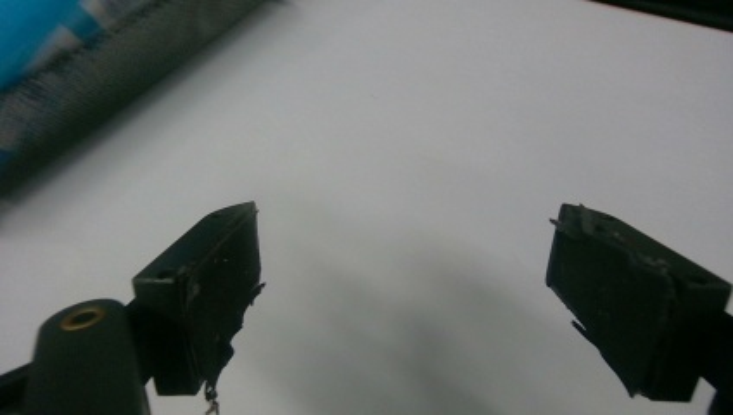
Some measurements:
Which lies at a shorter distance from the camera: pixel (101,229) or pixel (213,95)?
Pixel (101,229).
Which lies at a shorter distance from the camera: pixel (184,377) or pixel (403,113)?
Pixel (184,377).
Which lies at a shorter distance from the camera: pixel (208,51) or pixel (336,383)?
Pixel (336,383).
